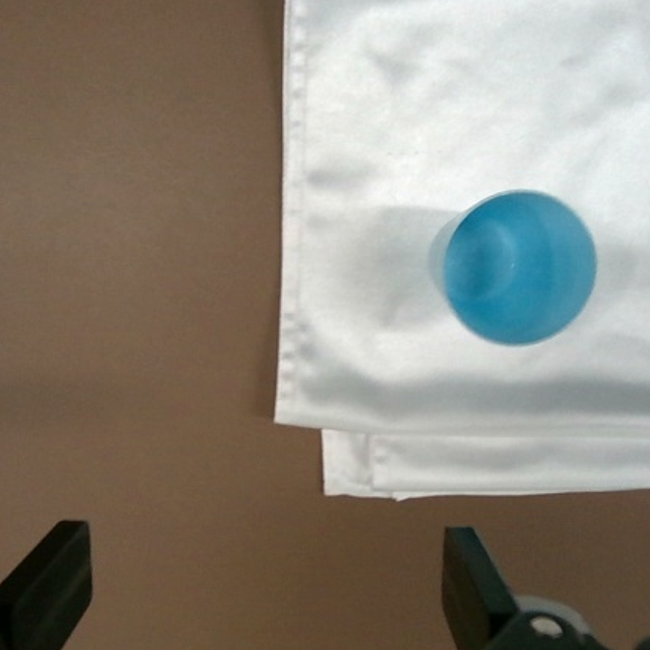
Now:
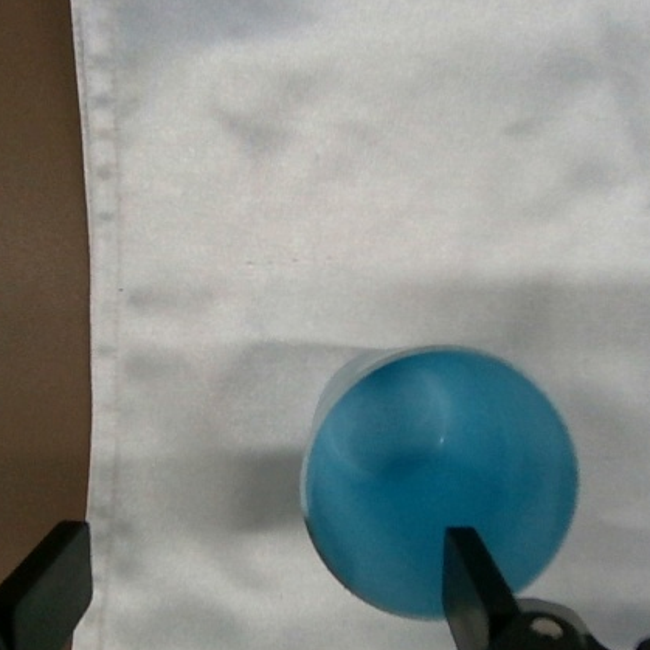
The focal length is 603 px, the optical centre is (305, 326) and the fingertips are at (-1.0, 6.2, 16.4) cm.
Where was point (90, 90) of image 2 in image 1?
[292, 39]
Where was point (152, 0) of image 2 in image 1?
out of view
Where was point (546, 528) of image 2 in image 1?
[577, 298]
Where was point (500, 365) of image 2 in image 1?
[552, 202]
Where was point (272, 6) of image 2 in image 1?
out of view
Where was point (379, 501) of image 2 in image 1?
[471, 307]
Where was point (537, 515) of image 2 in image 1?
[571, 293]
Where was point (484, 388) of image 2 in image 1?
[540, 223]
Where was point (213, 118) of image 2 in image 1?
[367, 57]
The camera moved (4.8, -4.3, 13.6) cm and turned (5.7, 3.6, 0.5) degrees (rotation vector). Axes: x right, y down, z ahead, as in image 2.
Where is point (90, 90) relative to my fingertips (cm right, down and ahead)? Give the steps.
In image 1: (292, 39)
Lens distortion: small
With the camera's turn undone = (292, 39) rotated by (-5.7, -3.6, -0.5) degrees = (253, 109)
Disparity in x = 253 - 90 = 163 px
Pixels from centre = 253 - 305 = -52 px
Depth = (focal length * move right - pixels from centre * move ahead) / disparity = (603 * 4.8 - (-52) * 13.6) / 163 = (2894.4 - (-707.2)) / 163 = 3601.6 / 163 = 22.1 cm
Right of the camera = (x - centre x) * depth / focal length = (90 - 305) * 22.1 / 603 = -7.9 cm
Down from the camera = (y - centre y) * depth / focal length = (90 - 326) * 22.1 / 603 = -8.6 cm
Offset = (right, down, depth) - fingertips = (-7.9, -8.6, 22.1) - (-1.0, 6.2, 16.4) = (-6.9, -14.8, 5.7) cm
Between the fingers? no
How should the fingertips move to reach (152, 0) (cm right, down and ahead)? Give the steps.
In image 1: out of view, so can't triangulate
Estimated depth ~ 21.5 cm
Right of the camera = (x - centre x) * depth / focal length = (152 - 305) * 21.5 / 603 = -5.5 cm
Down from the camera = (y - centre y) * depth / focal length = (0 - 326) * 21.5 / 603 = -11.6 cm
Offset = (right, down, depth) - fingertips = (-5.5, -11.6, 21.5) - (-1.0, 6.2, 16.4) = (-4.5, -17.8, 5.1) cm
Between the fingers? no
